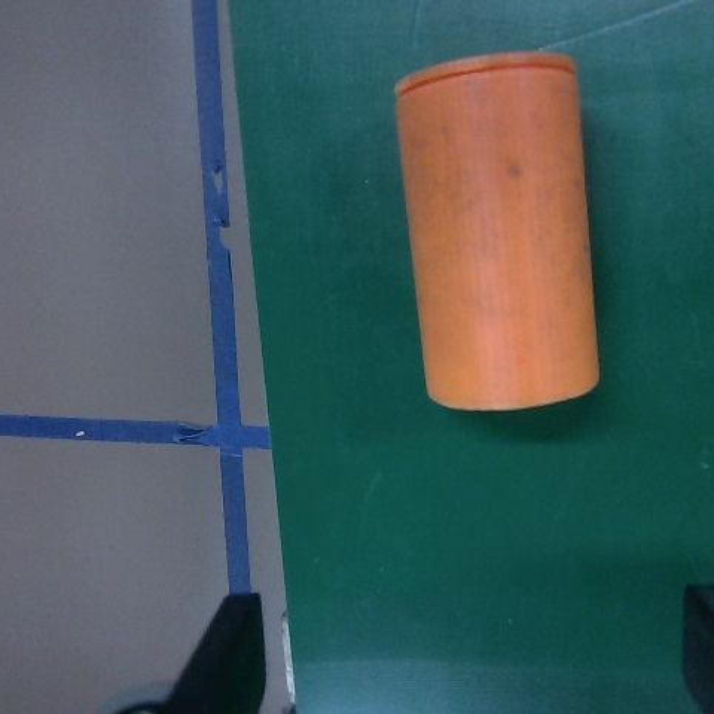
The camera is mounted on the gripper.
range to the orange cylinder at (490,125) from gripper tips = 0.109 m
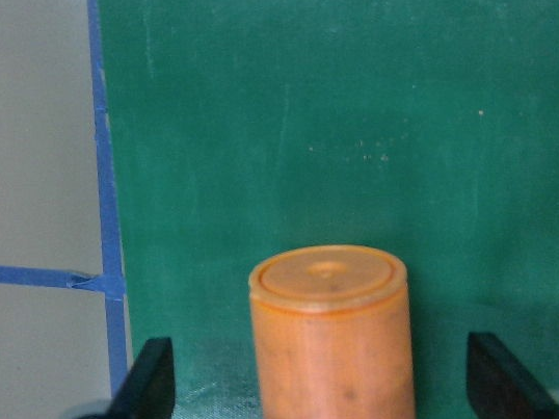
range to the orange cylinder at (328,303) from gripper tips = 0.040 m
